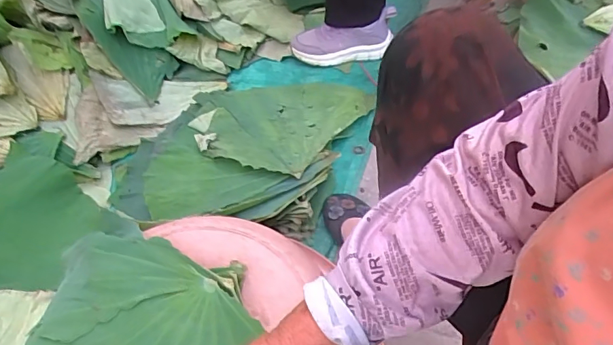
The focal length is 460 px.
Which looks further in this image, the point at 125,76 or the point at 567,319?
the point at 125,76

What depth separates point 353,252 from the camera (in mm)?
339

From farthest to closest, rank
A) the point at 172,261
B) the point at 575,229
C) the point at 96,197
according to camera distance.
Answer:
the point at 96,197
the point at 172,261
the point at 575,229

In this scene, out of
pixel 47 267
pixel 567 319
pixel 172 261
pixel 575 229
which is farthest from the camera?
pixel 47 267

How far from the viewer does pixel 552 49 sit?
3.263ft

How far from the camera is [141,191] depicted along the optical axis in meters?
0.860

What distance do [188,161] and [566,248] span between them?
751 mm

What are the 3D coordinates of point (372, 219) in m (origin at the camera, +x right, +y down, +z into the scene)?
(0.051, 0.037, 0.364)

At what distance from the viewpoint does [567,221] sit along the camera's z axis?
24.1 cm

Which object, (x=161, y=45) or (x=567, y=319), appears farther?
(x=161, y=45)

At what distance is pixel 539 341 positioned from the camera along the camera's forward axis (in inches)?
9.43

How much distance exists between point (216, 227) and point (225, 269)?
0.080 meters

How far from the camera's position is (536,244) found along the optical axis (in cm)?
25.3

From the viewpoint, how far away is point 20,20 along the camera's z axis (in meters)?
0.963

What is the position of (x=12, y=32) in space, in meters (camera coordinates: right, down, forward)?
(-0.587, -0.280, 0.927)

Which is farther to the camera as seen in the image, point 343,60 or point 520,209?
point 343,60

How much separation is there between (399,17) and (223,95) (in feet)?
1.728

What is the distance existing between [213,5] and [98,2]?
10.60 inches

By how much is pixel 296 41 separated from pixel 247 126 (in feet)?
0.995

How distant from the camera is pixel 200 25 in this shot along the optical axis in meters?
1.130

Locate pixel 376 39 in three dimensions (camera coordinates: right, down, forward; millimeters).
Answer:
(163, -309, 1079)

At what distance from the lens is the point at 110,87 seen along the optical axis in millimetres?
968

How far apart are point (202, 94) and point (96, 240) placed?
486mm
